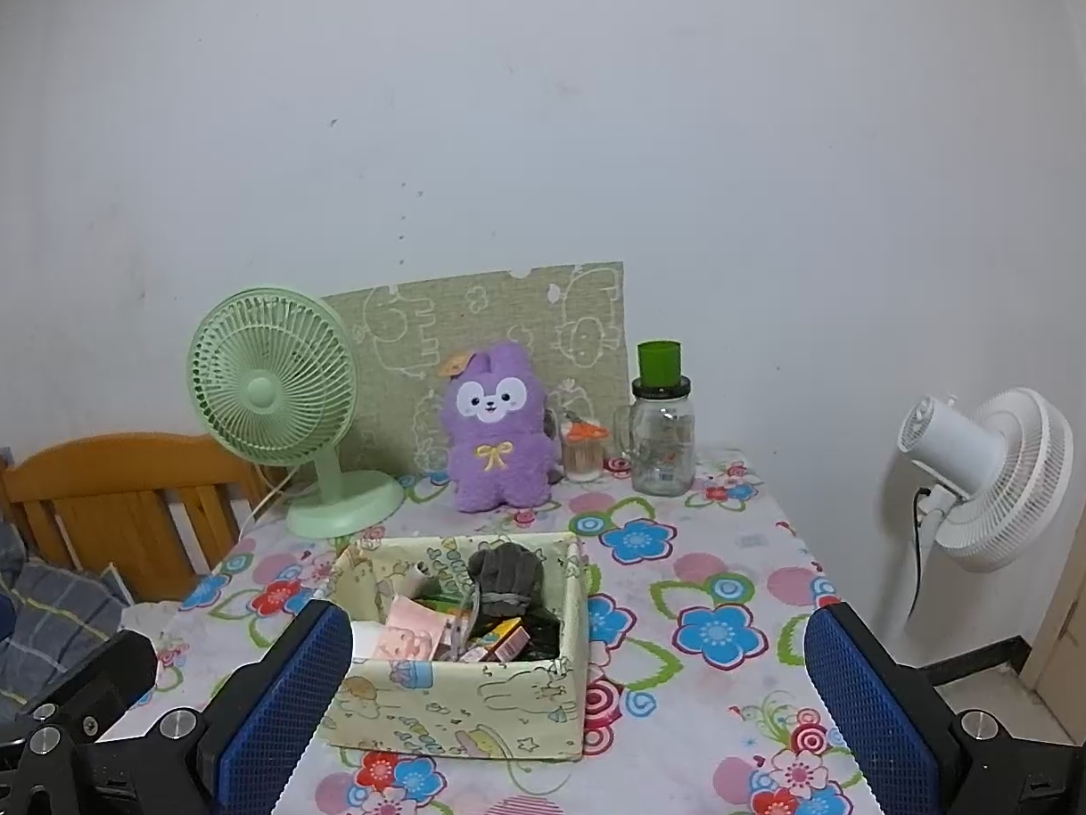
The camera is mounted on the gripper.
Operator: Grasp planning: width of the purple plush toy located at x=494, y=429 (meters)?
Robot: 0.127 m
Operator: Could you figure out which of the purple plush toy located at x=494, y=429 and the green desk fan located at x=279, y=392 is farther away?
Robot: the purple plush toy
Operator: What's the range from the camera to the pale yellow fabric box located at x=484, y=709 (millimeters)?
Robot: 307 mm
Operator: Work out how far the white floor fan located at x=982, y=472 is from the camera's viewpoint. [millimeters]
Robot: 623 mm
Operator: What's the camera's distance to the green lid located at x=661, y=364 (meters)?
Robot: 0.627 m
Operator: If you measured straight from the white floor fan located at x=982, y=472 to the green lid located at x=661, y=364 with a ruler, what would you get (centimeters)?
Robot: 49.3 cm
